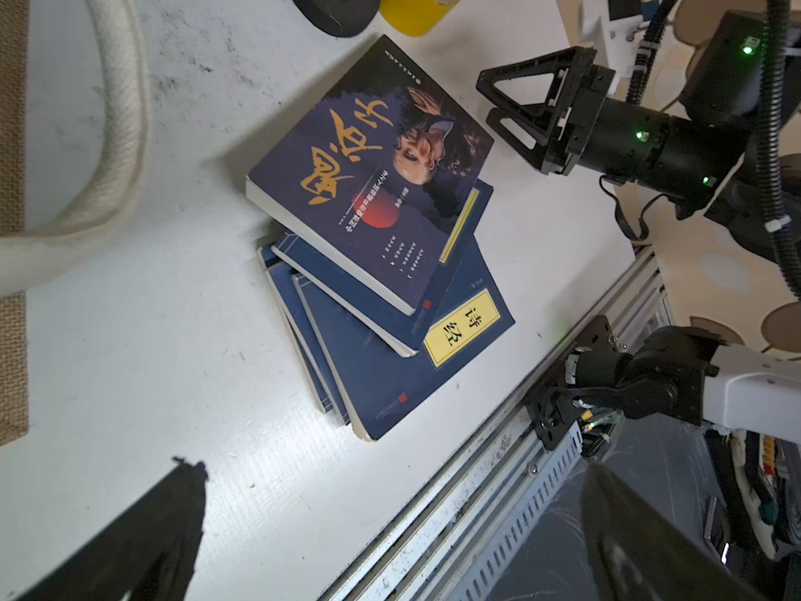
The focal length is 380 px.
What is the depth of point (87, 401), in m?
0.23
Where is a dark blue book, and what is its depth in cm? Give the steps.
Position in the image: (366, 180)
Opposite edges: (309, 111), (456, 224)
Size in pixels = √((456 - 309)² + (224 - 111)²) = 185 px
Real size ≈ 14.6 cm
Depth = focal length × real size / size in pixels = 380 × 14.6 / 185 = 30.0 cm
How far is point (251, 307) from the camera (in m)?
0.28
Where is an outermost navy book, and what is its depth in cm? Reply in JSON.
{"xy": [400, 328], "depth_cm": 28.1}
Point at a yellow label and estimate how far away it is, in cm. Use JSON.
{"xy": [468, 321], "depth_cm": 34.5}
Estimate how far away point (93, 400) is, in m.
0.23
